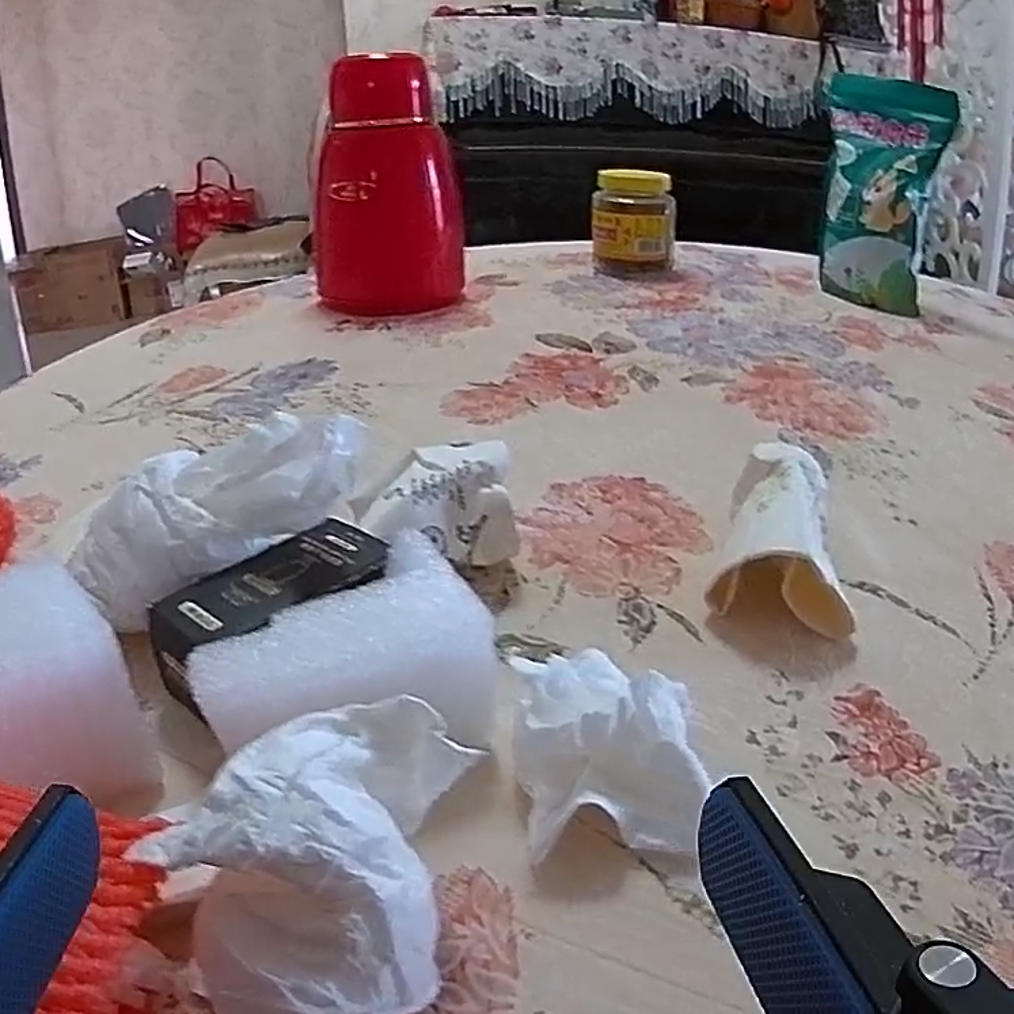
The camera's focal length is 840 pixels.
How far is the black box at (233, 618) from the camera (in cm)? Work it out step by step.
True size ≈ 8.9 cm
Edges: (161, 676), (350, 525)
Size in the image = √((350 − 161)² + (676 − 525)²) = 242 px
Depth = focal length × true size ÷ size in the image = 840 × 8.9 ÷ 242 = 30.9 cm
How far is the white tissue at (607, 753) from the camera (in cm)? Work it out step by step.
True size ≈ 5.0 cm
Edges: (512, 758), (691, 750)
Size in the image = √((691 − 512)² + (758 − 750)²) = 179 px
Depth = focal length × true size ÷ size in the image = 840 × 5.0 ÷ 179 = 23.5 cm
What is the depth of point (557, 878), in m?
0.221
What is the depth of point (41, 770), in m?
0.227
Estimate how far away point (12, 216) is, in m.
3.772
